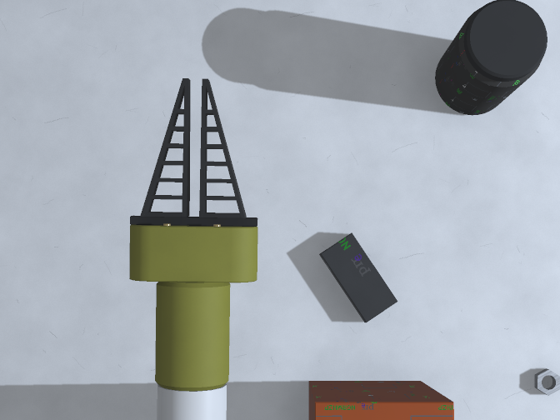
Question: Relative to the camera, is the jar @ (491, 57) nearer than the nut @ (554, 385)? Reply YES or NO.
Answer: YES.

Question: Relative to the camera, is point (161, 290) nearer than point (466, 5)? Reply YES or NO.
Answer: YES.

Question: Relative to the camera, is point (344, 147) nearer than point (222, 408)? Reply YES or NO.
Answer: NO.

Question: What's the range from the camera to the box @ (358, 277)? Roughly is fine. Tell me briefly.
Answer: Approximately 80 cm.

